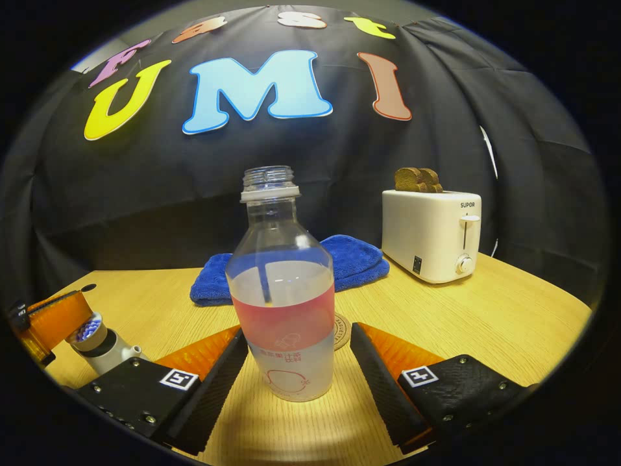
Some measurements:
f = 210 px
> From this vantage point, how far off is point [284, 364]?
9.6 centimeters.
> From where the camera stands, is the coaster @ [342, 331] or point [262, 139] closer?
The coaster @ [342, 331].
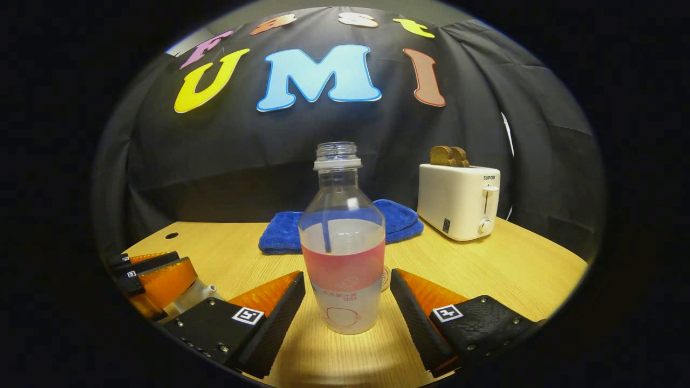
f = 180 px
> From this vantage point, how far off is point [339, 122]?
42.0 centimeters.
> From where the camera stands, is the white toaster @ [458, 201] or point [402, 298] closer?
Point [402, 298].
